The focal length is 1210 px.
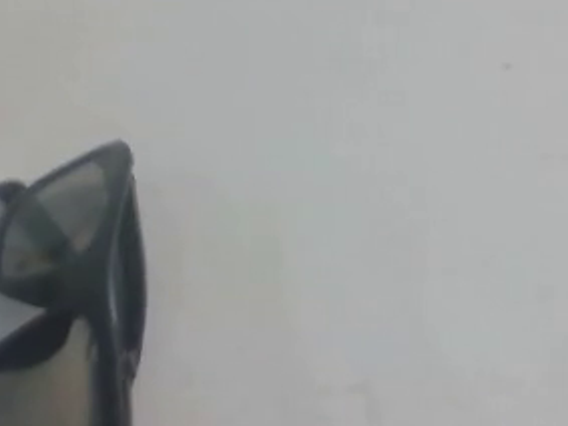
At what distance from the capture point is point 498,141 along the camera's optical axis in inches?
15.50

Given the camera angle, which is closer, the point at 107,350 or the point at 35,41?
the point at 107,350

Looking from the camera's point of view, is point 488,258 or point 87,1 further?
point 87,1

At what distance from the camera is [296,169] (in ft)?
1.254

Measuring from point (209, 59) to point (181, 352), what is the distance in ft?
0.490

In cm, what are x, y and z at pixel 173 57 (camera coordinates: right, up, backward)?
(-4.0, 5.6, -43.6)

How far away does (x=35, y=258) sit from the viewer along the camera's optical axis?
0.336 meters

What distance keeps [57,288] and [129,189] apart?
0.040 m

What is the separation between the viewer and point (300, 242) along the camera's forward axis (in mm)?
353

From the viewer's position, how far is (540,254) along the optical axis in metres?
0.349

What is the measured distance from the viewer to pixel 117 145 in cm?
37.2

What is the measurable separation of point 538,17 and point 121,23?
15.5cm

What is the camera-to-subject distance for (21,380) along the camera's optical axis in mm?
302

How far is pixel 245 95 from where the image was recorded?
416 millimetres

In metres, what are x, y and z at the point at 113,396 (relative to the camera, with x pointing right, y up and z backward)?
(-0.041, -0.044, -0.288)

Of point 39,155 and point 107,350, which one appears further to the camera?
point 39,155

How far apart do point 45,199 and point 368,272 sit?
0.318ft

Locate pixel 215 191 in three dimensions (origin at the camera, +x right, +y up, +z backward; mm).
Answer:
(-21, 6, -373)

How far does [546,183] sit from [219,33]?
140mm

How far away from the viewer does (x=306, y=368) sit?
1.023 feet
